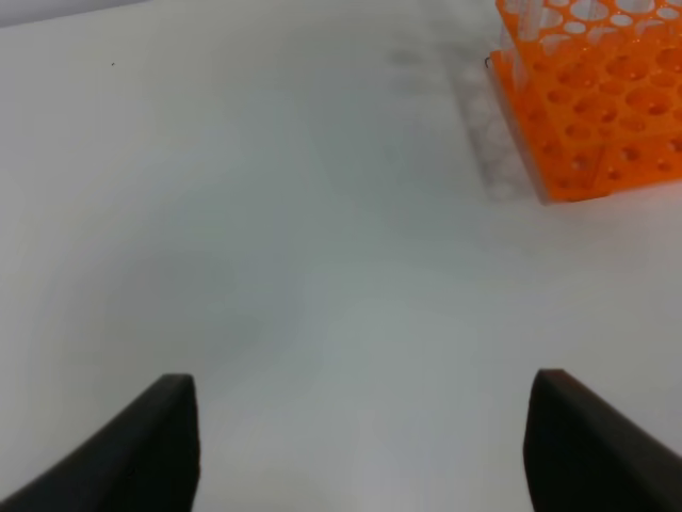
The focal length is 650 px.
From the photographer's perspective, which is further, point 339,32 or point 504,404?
point 339,32

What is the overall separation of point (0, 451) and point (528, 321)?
0.30m

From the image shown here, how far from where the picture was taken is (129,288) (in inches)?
16.44

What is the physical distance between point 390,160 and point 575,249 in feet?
0.47

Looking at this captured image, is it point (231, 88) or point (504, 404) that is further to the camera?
point (231, 88)

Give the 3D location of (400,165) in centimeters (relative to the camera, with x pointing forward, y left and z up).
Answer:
(46.7, -4.2, 6.2)

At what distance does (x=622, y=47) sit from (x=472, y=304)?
0.20 m

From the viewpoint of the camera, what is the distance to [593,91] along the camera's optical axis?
0.40 m

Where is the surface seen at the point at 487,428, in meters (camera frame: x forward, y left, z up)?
(0.345, -0.077, -0.093)

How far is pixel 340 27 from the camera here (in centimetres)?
57.8

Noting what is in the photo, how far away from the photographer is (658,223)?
16.46 inches

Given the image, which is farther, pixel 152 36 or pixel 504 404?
pixel 152 36

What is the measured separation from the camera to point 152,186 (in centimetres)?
47.2

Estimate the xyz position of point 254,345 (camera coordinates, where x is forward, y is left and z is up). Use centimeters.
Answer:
(38.6, 5.2, -5.5)

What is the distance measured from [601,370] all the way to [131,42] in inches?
18.66

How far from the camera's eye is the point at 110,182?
0.48 m

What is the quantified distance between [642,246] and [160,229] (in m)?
0.31

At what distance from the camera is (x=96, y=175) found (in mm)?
484

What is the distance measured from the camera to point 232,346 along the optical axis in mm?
386

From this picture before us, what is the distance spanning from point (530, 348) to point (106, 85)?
403 millimetres

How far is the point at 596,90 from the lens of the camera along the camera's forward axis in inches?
15.84
